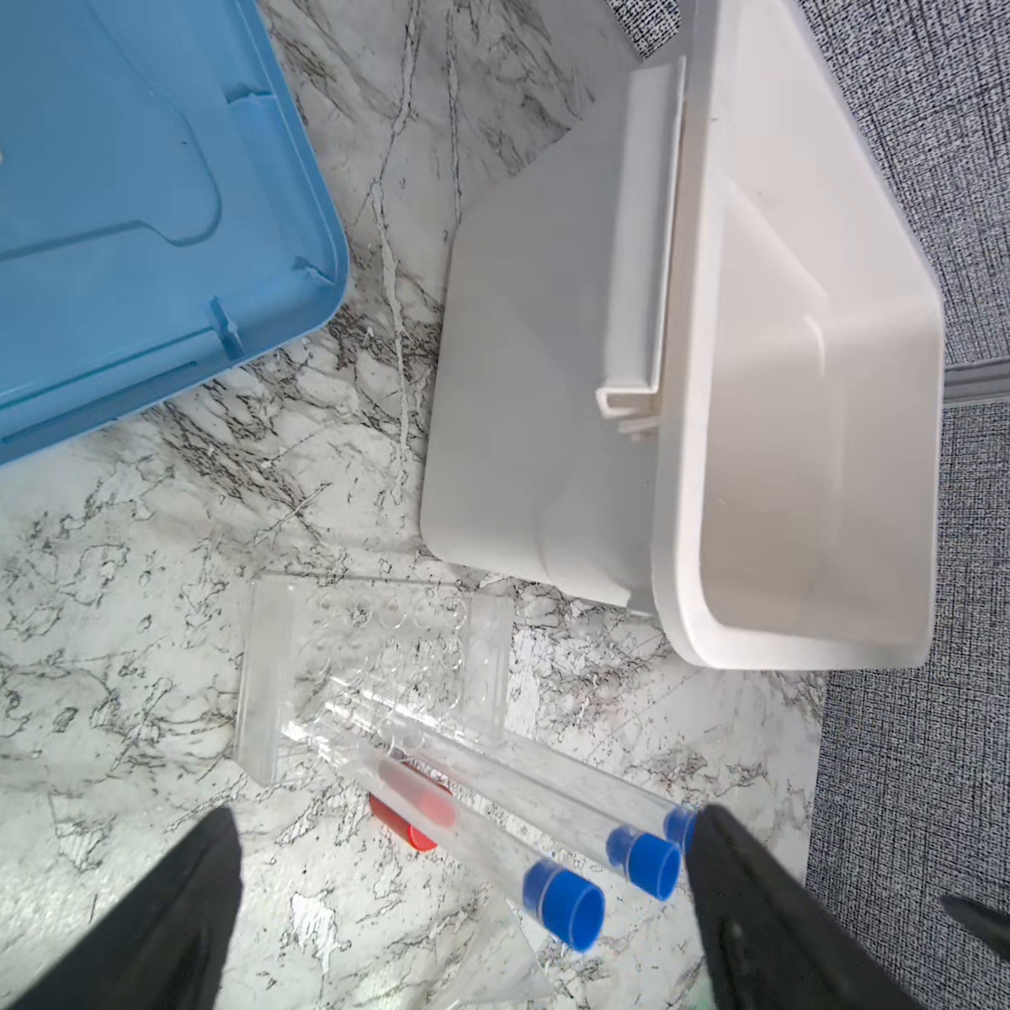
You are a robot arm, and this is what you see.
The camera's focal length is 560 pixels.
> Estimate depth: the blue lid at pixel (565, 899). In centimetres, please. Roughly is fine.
15 centimeters.
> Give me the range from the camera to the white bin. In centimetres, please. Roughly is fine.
17 centimeters.
